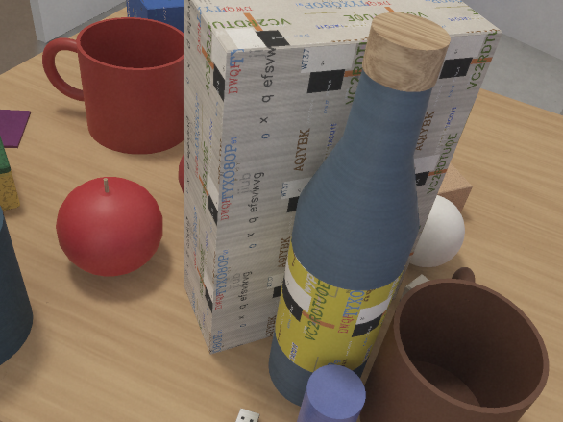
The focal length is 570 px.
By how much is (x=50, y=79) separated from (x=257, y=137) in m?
0.327

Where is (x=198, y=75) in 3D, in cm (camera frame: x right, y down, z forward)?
(-3.8, -6.2, 26.4)

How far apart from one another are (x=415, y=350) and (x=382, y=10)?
0.697ft

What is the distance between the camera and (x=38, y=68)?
58.1 cm

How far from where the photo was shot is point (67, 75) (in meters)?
0.579

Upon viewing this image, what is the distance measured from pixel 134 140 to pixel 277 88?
0.913 ft

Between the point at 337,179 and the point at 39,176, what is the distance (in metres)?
0.312

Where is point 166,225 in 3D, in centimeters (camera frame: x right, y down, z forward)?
(-8.8, 1.1, 44.3)

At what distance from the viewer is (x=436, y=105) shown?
0.288 meters

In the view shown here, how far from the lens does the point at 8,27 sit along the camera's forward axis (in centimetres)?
232.5

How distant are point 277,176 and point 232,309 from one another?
3.96 inches

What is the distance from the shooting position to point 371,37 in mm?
209

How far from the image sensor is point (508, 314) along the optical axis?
1.026ft

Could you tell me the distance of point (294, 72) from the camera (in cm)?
24.0

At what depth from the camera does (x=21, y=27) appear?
2.339m

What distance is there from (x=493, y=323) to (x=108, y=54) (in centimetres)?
39.7

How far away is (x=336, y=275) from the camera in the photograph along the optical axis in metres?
0.261

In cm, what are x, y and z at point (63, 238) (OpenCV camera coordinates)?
(-13.7, 1.8, 36.8)
